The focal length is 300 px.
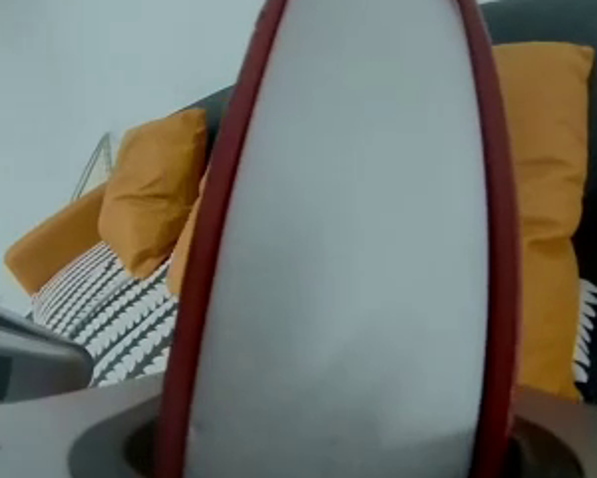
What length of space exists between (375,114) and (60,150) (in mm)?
1666

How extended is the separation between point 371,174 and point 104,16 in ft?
3.75

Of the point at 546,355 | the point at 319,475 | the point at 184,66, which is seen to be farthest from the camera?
the point at 184,66

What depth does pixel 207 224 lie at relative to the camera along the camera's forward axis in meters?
0.07

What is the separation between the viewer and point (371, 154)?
7.2 cm

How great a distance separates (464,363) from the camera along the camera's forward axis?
62 mm

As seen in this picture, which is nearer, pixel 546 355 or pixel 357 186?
pixel 357 186

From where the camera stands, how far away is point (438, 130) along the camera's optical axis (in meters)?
0.07

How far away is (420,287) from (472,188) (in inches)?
1.16

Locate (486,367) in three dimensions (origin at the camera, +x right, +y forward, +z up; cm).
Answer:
(4.4, 6.2, -3.2)

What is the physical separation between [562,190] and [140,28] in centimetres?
99.0

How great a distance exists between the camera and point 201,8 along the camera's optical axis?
0.56 meters

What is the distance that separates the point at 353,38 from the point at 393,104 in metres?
0.03

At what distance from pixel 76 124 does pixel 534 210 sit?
5.087 ft

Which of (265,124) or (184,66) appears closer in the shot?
(265,124)

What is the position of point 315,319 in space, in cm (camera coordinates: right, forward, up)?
(0.4, 6.7, -1.8)

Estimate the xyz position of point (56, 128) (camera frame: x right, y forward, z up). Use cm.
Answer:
(-115.6, 118.5, 49.7)

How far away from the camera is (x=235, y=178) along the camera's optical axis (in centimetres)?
7.3

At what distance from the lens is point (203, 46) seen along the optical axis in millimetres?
617

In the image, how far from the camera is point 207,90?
692 mm

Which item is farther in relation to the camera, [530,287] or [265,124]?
[530,287]

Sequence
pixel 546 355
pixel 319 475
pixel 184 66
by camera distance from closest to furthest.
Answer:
pixel 319 475 → pixel 546 355 → pixel 184 66

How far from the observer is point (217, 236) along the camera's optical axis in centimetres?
7.1
